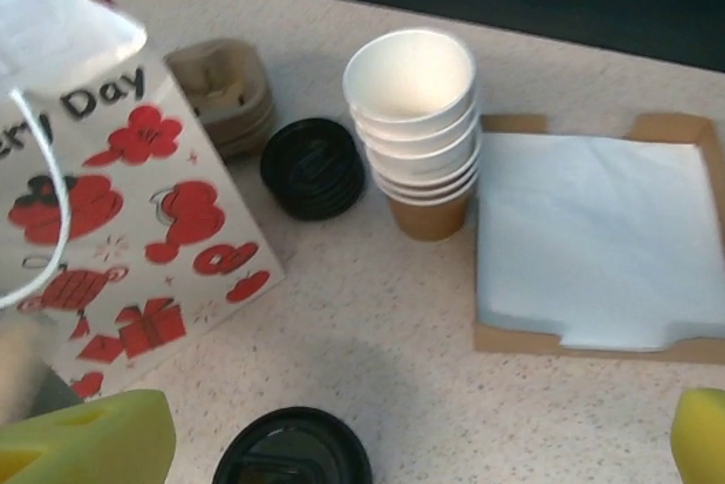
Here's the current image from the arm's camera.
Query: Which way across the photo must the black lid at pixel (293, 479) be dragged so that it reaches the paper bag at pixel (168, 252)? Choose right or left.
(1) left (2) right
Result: 1
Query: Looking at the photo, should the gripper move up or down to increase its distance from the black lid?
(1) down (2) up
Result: 2
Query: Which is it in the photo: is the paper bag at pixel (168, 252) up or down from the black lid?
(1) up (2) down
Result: 1
